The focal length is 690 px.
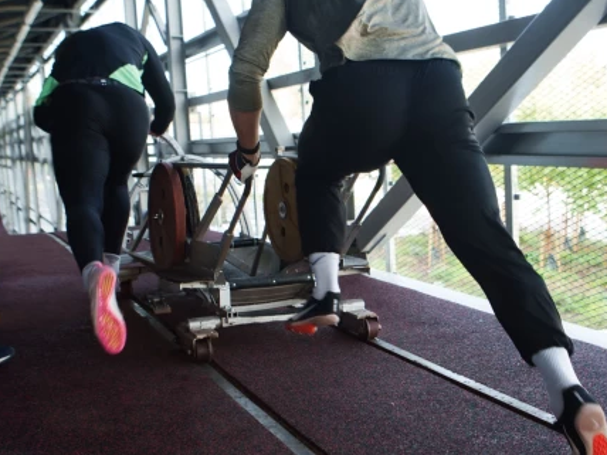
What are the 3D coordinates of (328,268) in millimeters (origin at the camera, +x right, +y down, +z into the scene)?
(77, 126, 2128)

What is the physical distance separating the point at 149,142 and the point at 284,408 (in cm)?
765

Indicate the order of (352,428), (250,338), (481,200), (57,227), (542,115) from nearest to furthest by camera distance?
1. (481,200)
2. (352,428)
3. (250,338)
4. (542,115)
5. (57,227)

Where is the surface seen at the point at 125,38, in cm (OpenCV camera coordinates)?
(-75, -80, 288)

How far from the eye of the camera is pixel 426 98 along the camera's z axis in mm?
1754

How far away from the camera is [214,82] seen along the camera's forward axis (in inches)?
347

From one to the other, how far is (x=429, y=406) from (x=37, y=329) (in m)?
2.03

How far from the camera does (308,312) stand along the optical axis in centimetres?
216

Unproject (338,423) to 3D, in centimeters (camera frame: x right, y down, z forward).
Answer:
(10, 58, 209)

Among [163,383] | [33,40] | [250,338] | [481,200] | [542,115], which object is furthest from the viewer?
[33,40]

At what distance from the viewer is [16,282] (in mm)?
4617

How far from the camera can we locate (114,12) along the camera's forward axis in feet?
45.6

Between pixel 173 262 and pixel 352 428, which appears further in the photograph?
pixel 173 262

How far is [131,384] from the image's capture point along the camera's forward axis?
8.28 ft

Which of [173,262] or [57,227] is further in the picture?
[57,227]

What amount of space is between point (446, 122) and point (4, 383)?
186cm

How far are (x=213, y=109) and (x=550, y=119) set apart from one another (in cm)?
585

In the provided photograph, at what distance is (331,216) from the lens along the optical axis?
83.5 inches

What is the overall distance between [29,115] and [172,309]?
57.6ft

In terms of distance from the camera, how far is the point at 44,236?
23.3ft

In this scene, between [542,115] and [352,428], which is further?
[542,115]

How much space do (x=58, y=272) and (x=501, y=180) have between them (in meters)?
3.13

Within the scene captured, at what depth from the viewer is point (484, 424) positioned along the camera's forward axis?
2.04 m
